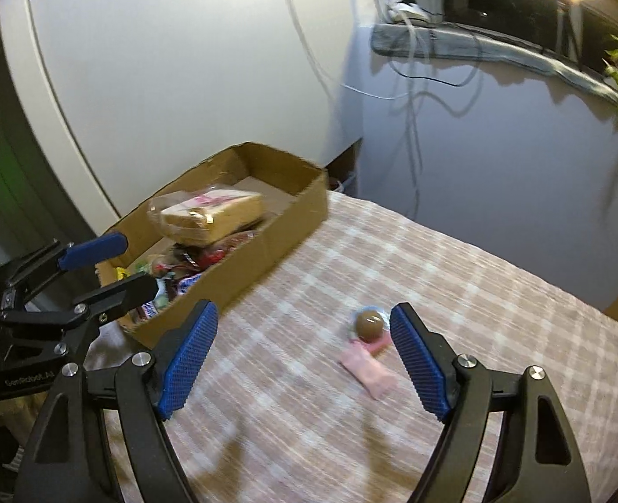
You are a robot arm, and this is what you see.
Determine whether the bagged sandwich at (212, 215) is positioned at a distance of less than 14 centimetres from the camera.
no
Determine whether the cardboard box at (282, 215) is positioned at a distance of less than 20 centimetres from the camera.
no
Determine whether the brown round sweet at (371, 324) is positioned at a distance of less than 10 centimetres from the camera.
no
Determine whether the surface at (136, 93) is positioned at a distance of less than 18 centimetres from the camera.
no
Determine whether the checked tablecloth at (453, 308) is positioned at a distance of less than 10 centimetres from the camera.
no
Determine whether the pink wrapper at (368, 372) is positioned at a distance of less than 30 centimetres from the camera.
yes
